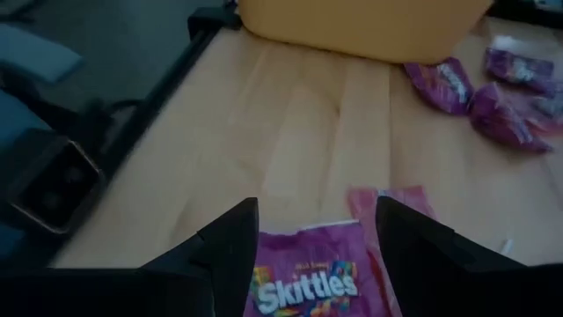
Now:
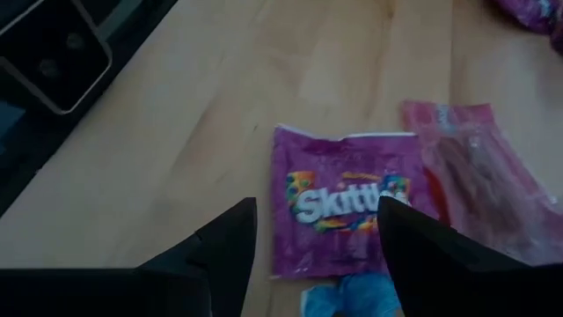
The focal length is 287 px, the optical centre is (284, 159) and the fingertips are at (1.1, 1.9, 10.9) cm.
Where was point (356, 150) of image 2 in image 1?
[309, 241]
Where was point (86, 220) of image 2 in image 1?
out of view
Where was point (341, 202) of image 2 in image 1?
[295, 292]
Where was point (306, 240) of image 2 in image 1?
out of view
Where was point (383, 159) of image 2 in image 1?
[331, 247]
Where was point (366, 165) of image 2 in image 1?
[316, 254]
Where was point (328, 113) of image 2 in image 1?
[286, 206]
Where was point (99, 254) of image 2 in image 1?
out of view
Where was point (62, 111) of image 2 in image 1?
[60, 231]
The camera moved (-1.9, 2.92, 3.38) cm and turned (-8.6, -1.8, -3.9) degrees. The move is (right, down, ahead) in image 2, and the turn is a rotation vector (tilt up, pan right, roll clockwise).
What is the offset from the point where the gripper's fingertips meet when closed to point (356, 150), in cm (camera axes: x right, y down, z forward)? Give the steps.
Same point in image 1: (309, 241)
Lens distortion: small
Corrected for the turn = (309, 241) rotated by (8.6, 1.8, 3.9) degrees = (313, 198)
Parallax in y = 198 − 150 = 48 px
Pixels from centre = 198 − 159 = 39 px
Depth = (focal length × move down − pixels from centre × move ahead) / parallax = (287 × 2.92 − 39 × 3.38) / 48 = (838.04 − 131.82) / 48 = 706.22 / 48 = 14.7 cm
Right of the camera = (x − centre x) × depth / focal length = (356 − 284) × 14.7 / 287 = 3.7 cm
Down from the camera = (y − centre y) × depth / focal length = (150 − 159) × 14.7 / 287 = -0.5 cm
Offset = (right, down, depth) − fingertips = (3.7, -0.5, 14.7) − (1.1, 1.9, 10.9) = (2.6, -2.4, 3.8) cm
Between the fingers? no
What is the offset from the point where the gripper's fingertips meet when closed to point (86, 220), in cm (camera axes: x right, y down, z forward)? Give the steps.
Same point in image 1: out of view, so can't triangulate
Estimated depth ≈ 12.5 cm
Right of the camera = (x − centre x) × depth / focal length = (86 − 284) × 12.5 / 287 = -8.6 cm
Down from the camera = (y − centre y) × depth / focal length = (220 − 159) × 12.5 / 287 = 2.7 cm
Offset = (right, down, depth) − fingertips = (-8.6, 2.7, 12.5) − (1.1, 1.9, 10.9) = (-9.7, 0.8, 1.6) cm
Between the fingers? no
